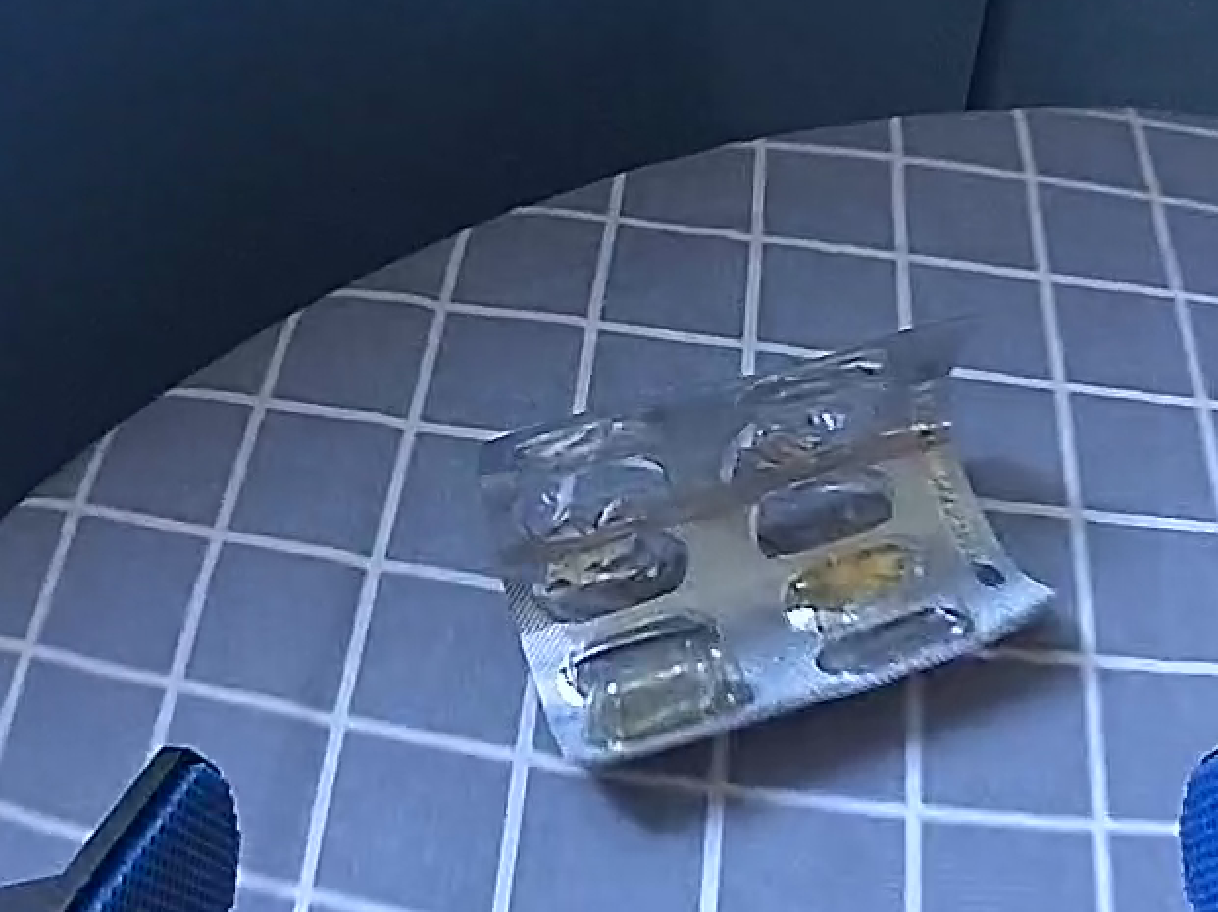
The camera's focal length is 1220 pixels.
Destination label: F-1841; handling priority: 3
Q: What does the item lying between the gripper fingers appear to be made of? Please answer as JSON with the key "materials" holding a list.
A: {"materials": ["clear plastic", "foil"]}
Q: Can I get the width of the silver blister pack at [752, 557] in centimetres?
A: 4.9
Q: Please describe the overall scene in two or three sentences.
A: A silver blister pack with clear pockets lies on a curved-edged, greyish surface patterned with a grid of white lines. The area beyond the edge of the surface is dark. Blue gripper fingertips are partly visible at the lower left and right of the view.
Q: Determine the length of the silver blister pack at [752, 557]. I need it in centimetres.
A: 7.1
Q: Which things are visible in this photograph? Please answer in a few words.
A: A blister pack, a grid-patterned surface and blue gripper fingertips.
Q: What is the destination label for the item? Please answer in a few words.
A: F-1841
